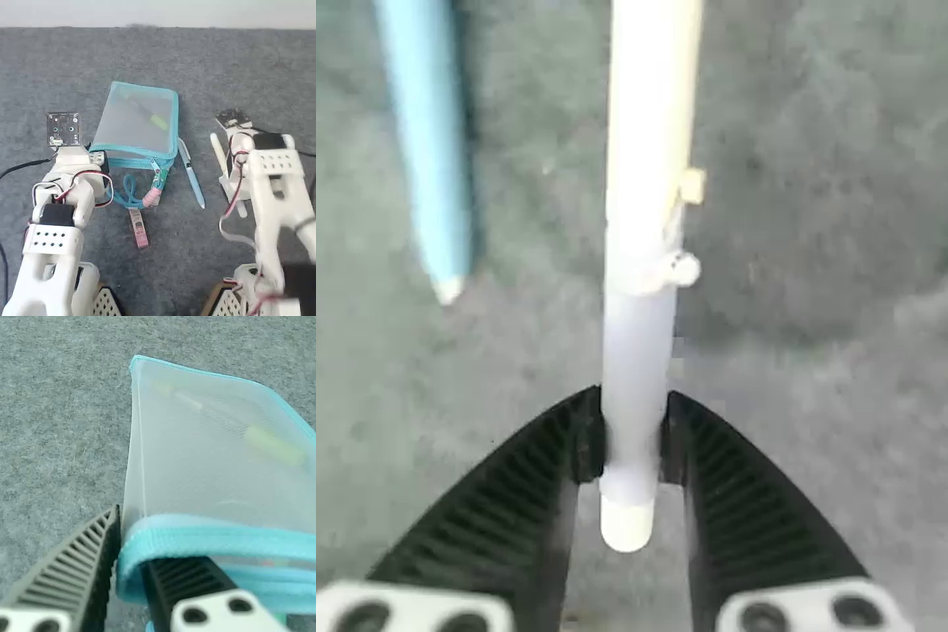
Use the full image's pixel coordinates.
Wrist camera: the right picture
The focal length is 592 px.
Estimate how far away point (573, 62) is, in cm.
13.1
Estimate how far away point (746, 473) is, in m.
0.105
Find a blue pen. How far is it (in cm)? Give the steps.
Location: (426, 132)
Edge pixels: (402, 154), (464, 143)
Size in pixels = sqrt((464 - 402)**2 + (154 - 143)**2) = 63 px
Real size ~ 1.4 cm
Depth = focal length * real size / size in pixels = 592 * 1.4 / 63 = 13.2 cm
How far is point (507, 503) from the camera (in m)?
0.094
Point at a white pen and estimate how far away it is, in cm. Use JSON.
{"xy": [651, 199], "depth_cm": 9.7}
